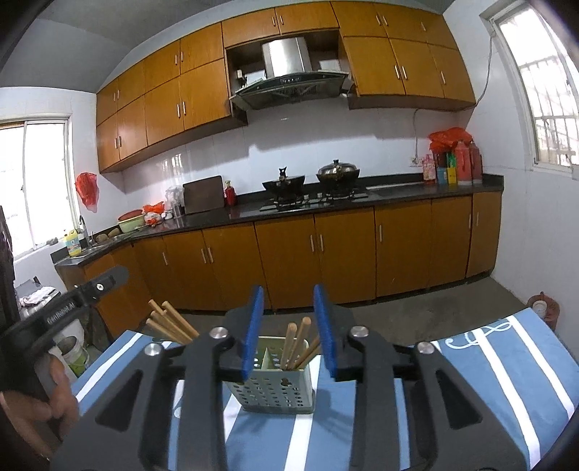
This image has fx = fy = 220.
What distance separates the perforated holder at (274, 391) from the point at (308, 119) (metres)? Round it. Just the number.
1.9
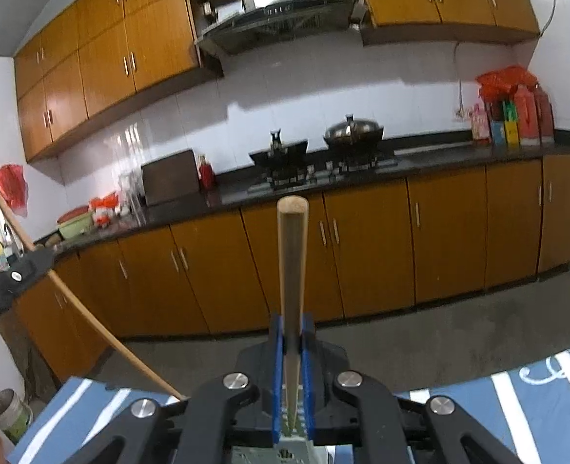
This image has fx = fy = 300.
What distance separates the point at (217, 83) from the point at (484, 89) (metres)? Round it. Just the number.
1.7
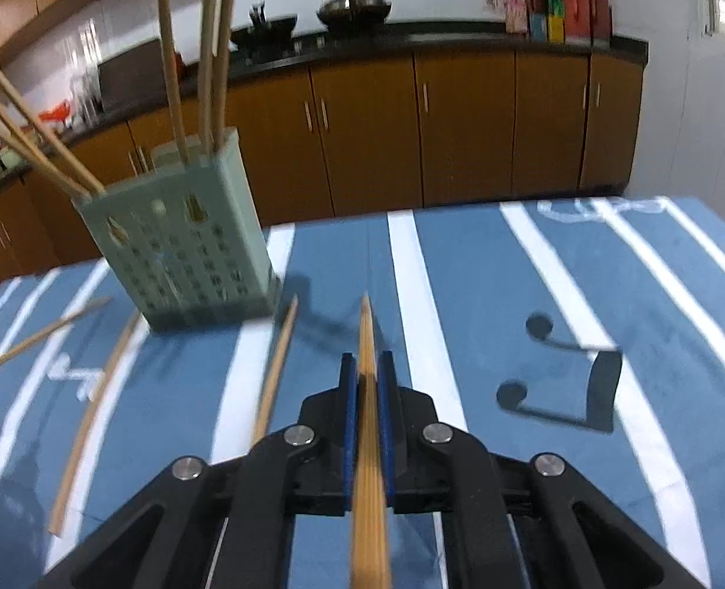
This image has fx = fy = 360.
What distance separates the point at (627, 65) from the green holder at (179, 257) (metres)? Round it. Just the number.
1.9
